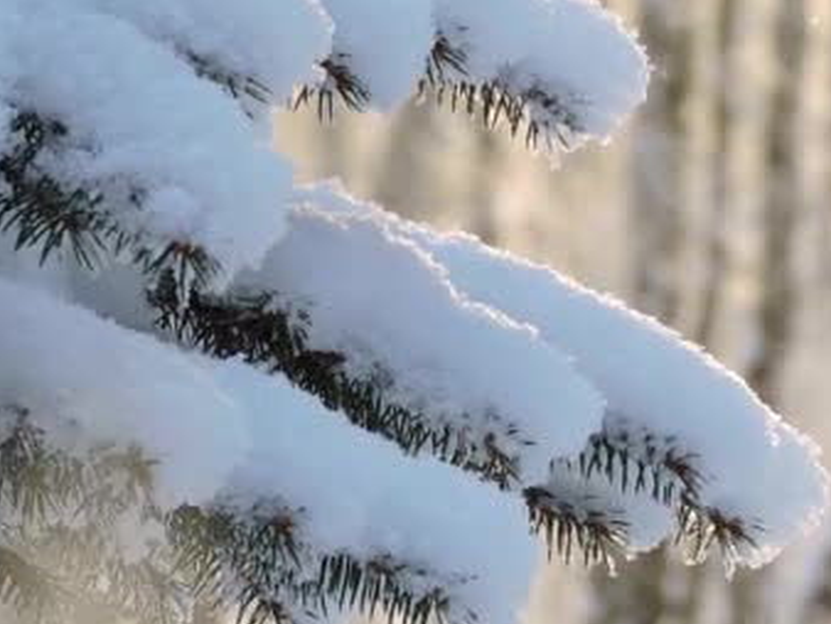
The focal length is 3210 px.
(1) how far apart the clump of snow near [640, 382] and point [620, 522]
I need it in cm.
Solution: 6.5
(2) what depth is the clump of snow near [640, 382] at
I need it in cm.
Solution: 144.8
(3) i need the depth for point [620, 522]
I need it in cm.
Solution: 146.1
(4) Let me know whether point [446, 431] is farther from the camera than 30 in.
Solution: Yes.
